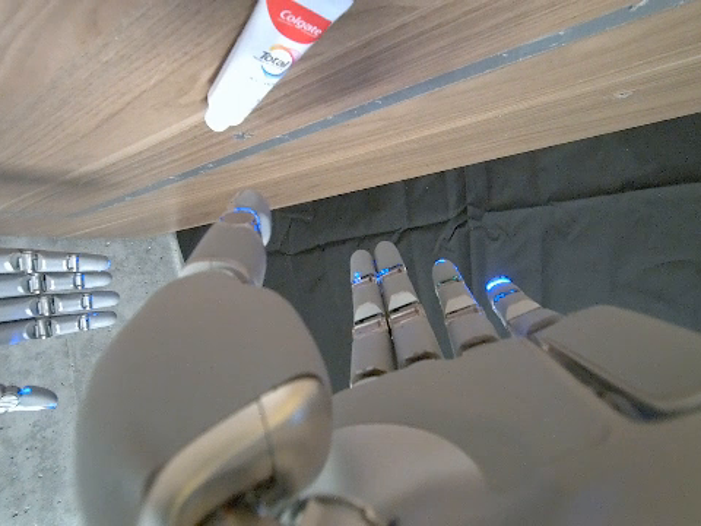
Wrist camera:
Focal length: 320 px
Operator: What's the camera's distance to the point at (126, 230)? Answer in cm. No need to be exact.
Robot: I'd estimate 67 cm.
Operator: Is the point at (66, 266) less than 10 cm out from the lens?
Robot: Nope.
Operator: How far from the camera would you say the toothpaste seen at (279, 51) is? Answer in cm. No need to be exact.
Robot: Around 16 cm.
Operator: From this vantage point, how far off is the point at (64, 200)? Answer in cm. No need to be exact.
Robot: Somewhere near 41 cm.
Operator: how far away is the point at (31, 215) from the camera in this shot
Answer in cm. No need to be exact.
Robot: Close to 46 cm.
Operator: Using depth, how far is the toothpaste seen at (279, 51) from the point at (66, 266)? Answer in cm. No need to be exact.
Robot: My estimate is 31 cm.
